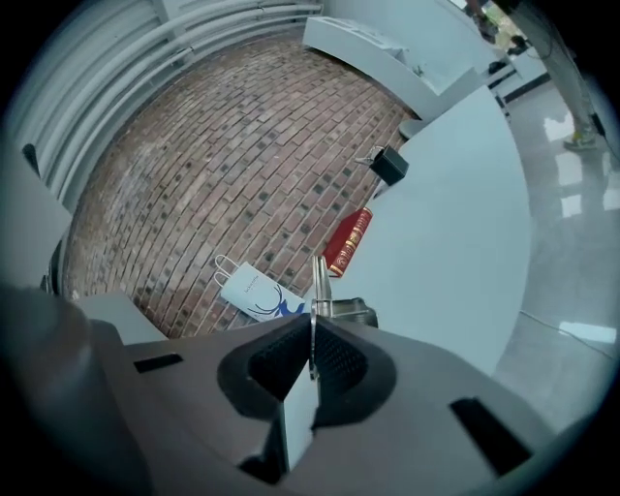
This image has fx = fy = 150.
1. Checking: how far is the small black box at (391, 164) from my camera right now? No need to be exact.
Looking through the camera, the small black box at (391, 164) is about 442 millimeters away.
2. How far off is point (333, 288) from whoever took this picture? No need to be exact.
The depth at point (333, 288) is 437 millimeters.
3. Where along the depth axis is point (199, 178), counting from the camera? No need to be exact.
From where the picture was taken, point (199, 178) is about 539 millimeters away.
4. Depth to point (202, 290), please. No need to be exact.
The depth at point (202, 290) is 539 millimeters.
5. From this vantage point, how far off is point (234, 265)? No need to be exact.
From the viewpoint of this photo, point (234, 265) is 571 millimeters away.
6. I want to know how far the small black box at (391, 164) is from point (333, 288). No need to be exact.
The straight-line distance between the small black box at (391, 164) and point (333, 288) is 474 millimeters.
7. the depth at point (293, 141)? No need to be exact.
The depth of point (293, 141) is 625 millimeters.
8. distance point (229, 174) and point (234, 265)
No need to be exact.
The distance of point (229, 174) from point (234, 265) is about 405 millimeters.
